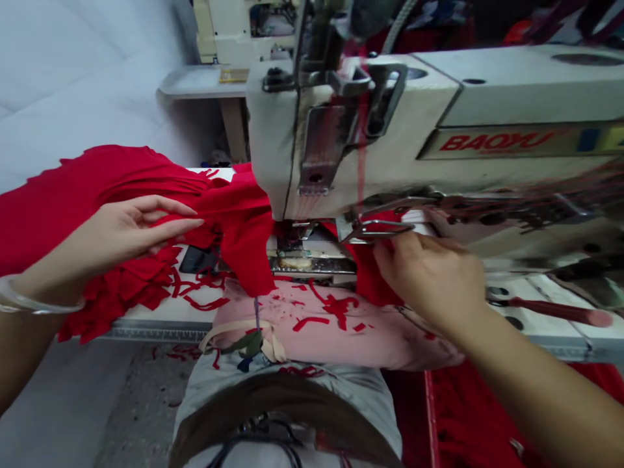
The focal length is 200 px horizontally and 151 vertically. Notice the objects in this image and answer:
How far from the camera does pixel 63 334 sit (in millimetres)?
217

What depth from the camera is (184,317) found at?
268mm

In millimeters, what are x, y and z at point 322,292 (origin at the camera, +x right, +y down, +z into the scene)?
(15, 119, 326)

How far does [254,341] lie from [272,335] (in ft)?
0.089

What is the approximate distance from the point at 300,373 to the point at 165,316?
31.9cm

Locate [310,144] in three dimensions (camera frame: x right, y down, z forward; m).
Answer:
(-0.001, -0.060, 0.107)

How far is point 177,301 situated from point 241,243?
18.3cm

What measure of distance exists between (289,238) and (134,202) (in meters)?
0.193

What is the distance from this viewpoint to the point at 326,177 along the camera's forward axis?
0.129m

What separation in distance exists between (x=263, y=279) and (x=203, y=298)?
0.434 feet

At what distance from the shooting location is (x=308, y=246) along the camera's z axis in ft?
0.919

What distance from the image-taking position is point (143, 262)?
9.98 inches

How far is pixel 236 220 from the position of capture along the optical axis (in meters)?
0.258

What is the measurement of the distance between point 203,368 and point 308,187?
49.5cm

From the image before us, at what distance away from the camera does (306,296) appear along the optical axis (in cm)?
31.9

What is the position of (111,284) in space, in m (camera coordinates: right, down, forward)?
(-0.290, 0.101, 0.233)

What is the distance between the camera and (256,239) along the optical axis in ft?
0.809

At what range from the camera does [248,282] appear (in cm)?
24.1
